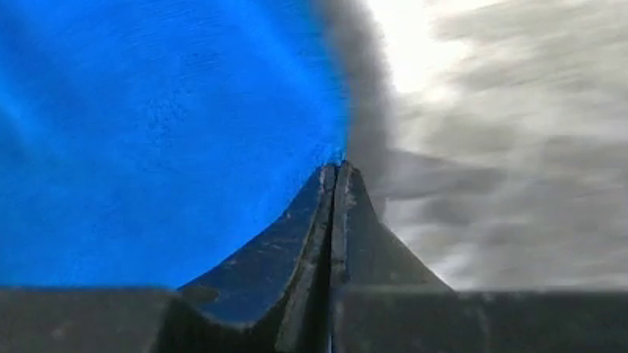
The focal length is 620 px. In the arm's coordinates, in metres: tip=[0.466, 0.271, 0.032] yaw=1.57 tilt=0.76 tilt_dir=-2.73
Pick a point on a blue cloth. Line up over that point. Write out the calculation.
Blue cloth: at (93, 93)
Where the gripper would land: (356, 170)
Offset right in the picture: about -0.085 m
Offset up in the picture: about 0.016 m
Picture right, in the arm's axes = (cos(yaw), sin(yaw)) = (cos(1.57), sin(1.57)) = (0.001, 1.000)
Picture up, in the arm's axes = (-sin(yaw), cos(yaw)) = (-1.000, 0.001)
Move = offset right * picture right + offset up * picture up = -0.085 * (0.001, 1.000) + 0.016 * (-1.000, 0.001) = (-0.016, -0.085) m
Goal = tip + move = (0.466, 0.271) + (-0.016, -0.085) = (0.450, 0.186) m
Distance to move = sqrt((-0.016)^2 + (-0.085)^2) = 0.086 m
Lined up before moving (within 0.02 m)? 0.086 >= 0.02, so no
